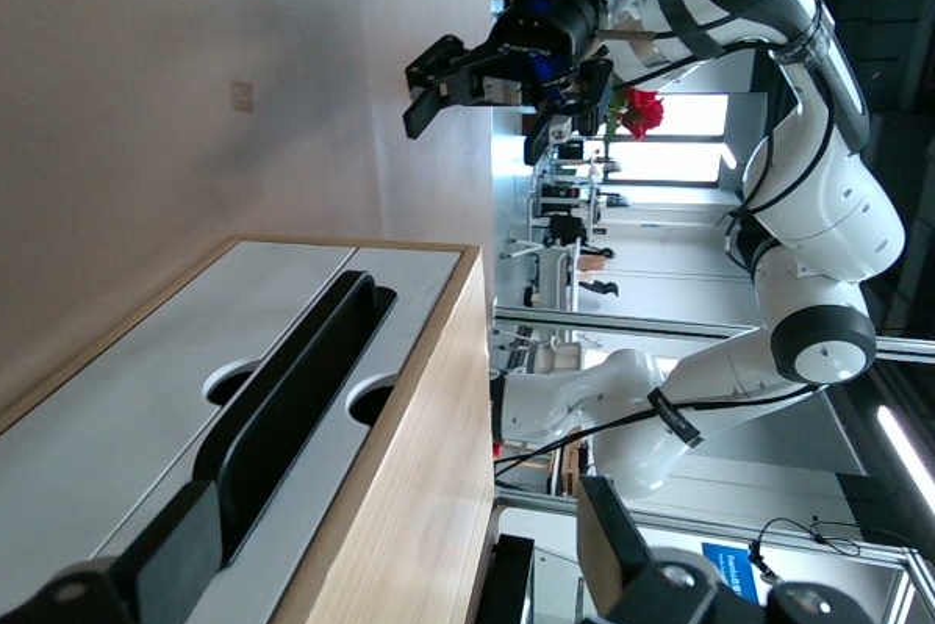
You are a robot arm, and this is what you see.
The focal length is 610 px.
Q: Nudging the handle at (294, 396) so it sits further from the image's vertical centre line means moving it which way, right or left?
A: left
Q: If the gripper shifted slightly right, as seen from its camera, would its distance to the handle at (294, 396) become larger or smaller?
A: larger
